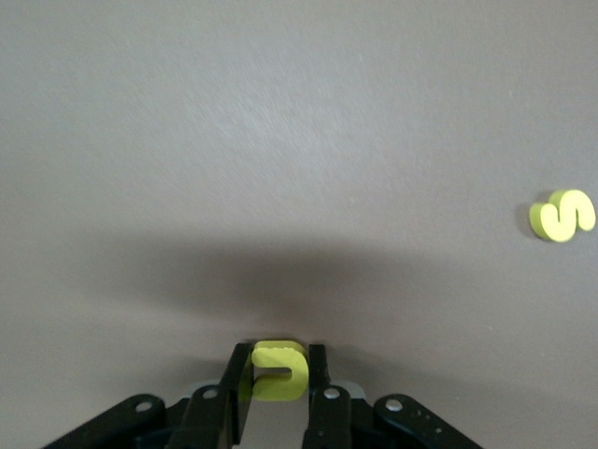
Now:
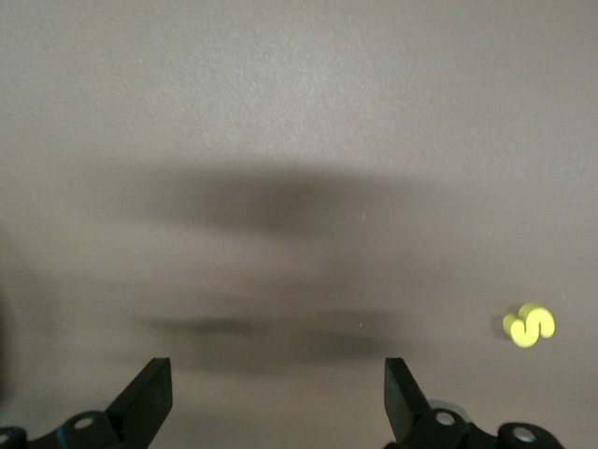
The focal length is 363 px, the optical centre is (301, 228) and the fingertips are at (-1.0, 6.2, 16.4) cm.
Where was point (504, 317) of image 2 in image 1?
[530, 207]
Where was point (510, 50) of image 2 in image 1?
out of view
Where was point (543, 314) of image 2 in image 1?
[579, 197]
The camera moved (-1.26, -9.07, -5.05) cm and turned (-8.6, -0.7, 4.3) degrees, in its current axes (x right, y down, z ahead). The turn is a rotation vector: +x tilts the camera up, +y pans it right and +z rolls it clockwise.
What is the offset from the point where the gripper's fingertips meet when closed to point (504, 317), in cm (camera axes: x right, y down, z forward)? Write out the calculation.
Same point in image 1: (530, 207)
Lens distortion: small
Without the rotation = (530, 207) rotated by (8.6, 0.7, -4.3) degrees = (537, 133)
Parallax in y = 133 − 317 = -184 px
Pixels from centre = 133 − 228 = -95 px
Depth = (focal length × move down − pixels from centre × move ahead) ÷ parallax = (363 × (-9.07) − (-95) × (-5.05)) ÷ (-184) = (-3292.41 − 479.75) ÷ (-184) = -3772.16 ÷ (-184) = 20.5 cm
Right of the camera ≈ 11.6 cm
Down from the camera ≈ 5.1 cm
Offset = (right, down, depth) − fingertips = (11.6, 5.1, 20.5) − (-1.0, 6.2, 16.4) = (12.6, -1.1, 4.1) cm
Between the fingers? no
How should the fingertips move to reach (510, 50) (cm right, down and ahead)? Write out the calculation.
Same point in image 1: out of view, so can't triangulate
Depth by eye ≈ 17.4 cm
Right of the camera ≈ 10.1 cm
Down from the camera ≈ -8.7 cm
Offset = (right, down, depth) − fingertips = (10.1, -8.7, 17.4) − (-1.0, 6.2, 16.4) = (11.1, -14.9, 1.0) cm
Between the fingers? no
